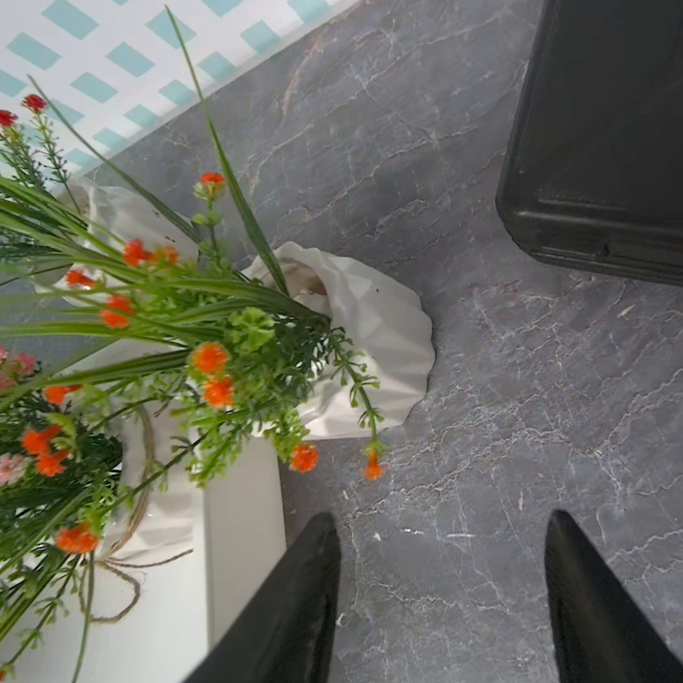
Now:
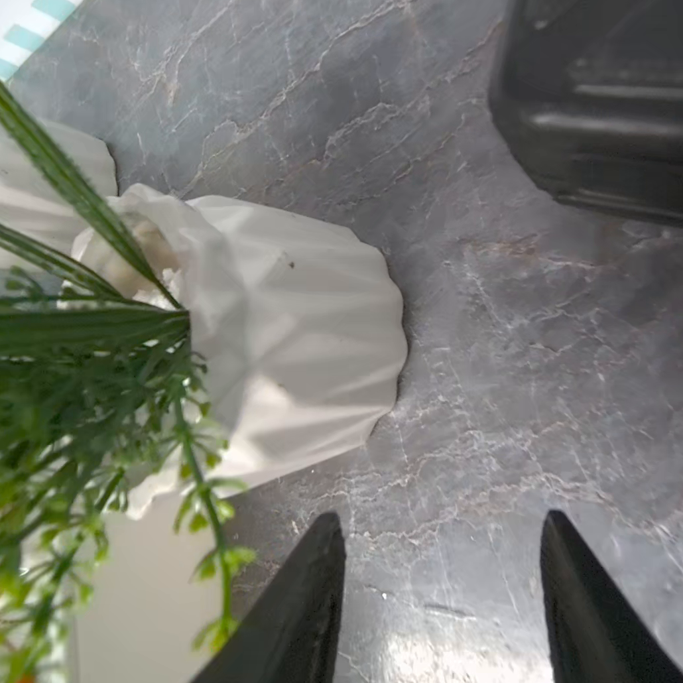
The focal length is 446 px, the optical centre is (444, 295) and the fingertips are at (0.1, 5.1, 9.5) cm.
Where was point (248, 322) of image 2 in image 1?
[358, 318]
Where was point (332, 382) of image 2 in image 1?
[397, 363]
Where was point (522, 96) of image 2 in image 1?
[512, 202]
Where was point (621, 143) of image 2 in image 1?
[561, 226]
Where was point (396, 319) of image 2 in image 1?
[428, 337]
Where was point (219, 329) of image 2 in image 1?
[349, 318]
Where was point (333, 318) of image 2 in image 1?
[398, 323]
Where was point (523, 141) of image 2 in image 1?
[513, 224]
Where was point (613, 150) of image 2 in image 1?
[556, 229]
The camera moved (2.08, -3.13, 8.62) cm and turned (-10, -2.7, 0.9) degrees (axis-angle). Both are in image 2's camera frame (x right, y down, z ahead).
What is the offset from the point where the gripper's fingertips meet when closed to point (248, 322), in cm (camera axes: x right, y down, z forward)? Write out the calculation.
Match in image 1: (358, 318)
Lens distortion: small
Without the rotation = (358, 318) rotated by (10, 2.7, -0.9) degrees = (379, 241)
Parallax in x = 379 - 248 = 131 px
Pixels from centre = 379 - 444 = -65 px
Depth = (focal length × move right - pixels from centre × move ahead) / parallax = (446 × 2.08 - (-65) × 8.62) / 131 = (927.68 - (-560.3)) / 131 = 1487.98 / 131 = 11.4 cm
Right of the camera = (x - centre x) × depth / focal length = (248 - 444) × 11.4 / 446 = -5.0 cm
Down from the camera = (y - centre y) × depth / focal length = (322 - 295) × 11.4 / 446 = 0.7 cm
From the fingertips = (right, down, depth) - fingertips = (-5.0, 0.7, 11.4) - (0.1, 5.1, 9.5) = (-5.1, -4.4, 1.9) cm
If I closed now, would that point be between the fingertips? no
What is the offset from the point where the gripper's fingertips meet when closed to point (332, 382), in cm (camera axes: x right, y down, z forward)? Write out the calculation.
Match in image 1: (397, 363)
Lens distortion: small
Without the rotation = (397, 363) rotated by (10, 2.7, -0.9) degrees = (419, 285)
Parallax in y = 285 - 382 = -97 px
Pixels from centre = 285 - 295 = -10 px
Depth = (focal length × move down - pixels from centre × move ahead) / parallax = (446 × (-3.13) - (-10) × 8.62) / (-97) = (-1395.98 - (-86.2)) / (-97) = -1309.78 / (-97) = 13.5 cm
Right of the camera = (x - centre x) × depth / focal length = (332 - 444) × 13.5 / 446 = -3.4 cm
Down from the camera = (y - centre y) × depth / focal length = (382 - 295) × 13.5 / 446 = 2.6 cm
From the fingertips = (right, down, depth) - fingertips = (-3.4, 2.6, 13.5) - (0.1, 5.1, 9.5) = (-3.5, -2.5, 4.0) cm
If I closed now, would that point be between the fingertips? no
